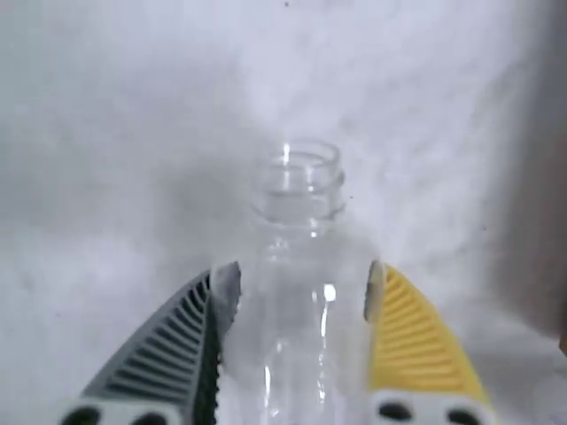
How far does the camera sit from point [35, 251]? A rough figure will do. 14 cm, roughly.
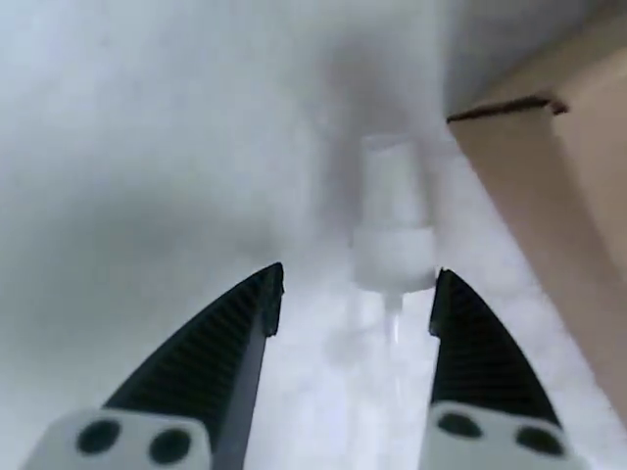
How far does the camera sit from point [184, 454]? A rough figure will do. 7 cm, roughly.
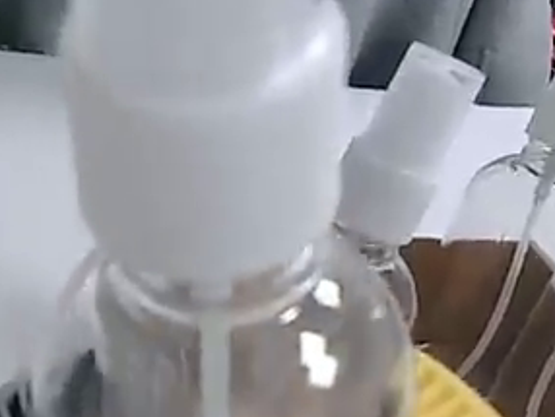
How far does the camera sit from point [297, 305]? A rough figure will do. 8 cm, roughly.
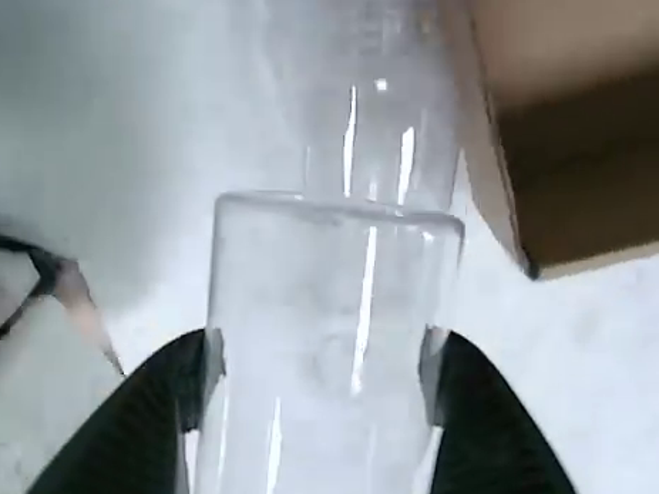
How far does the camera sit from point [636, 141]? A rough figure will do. 20 cm, roughly.
